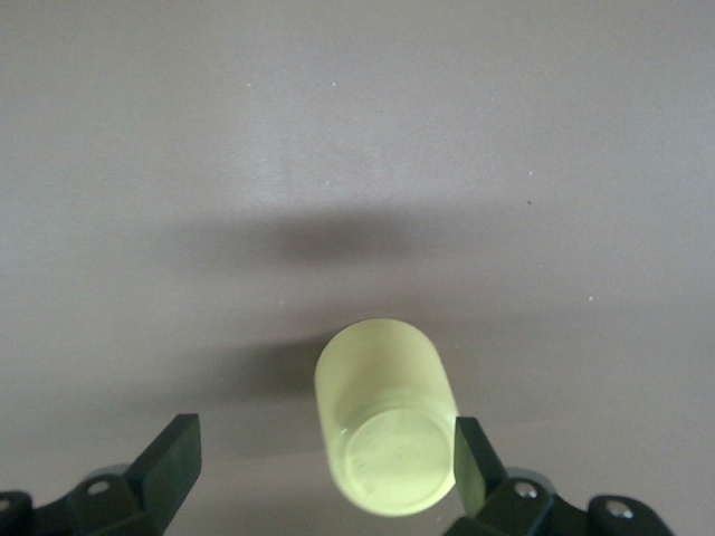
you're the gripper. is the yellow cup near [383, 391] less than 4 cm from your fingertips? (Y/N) Y.
